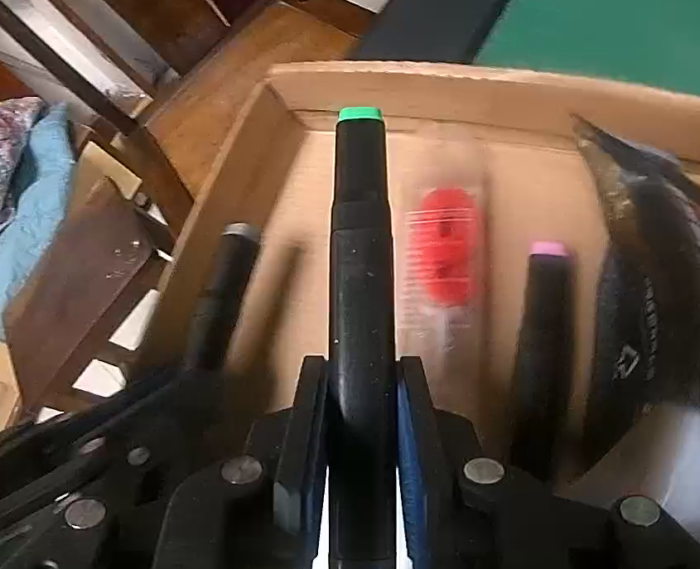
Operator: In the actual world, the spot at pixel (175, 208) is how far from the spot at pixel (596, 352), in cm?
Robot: 59.7 cm
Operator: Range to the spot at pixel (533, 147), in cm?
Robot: 16.7 cm
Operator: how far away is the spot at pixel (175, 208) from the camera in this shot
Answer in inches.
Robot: 25.0 in
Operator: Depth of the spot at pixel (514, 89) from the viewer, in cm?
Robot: 14.9 cm
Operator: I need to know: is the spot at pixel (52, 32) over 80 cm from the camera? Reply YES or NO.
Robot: YES
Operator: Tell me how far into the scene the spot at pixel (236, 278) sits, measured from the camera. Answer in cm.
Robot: 17.2 cm
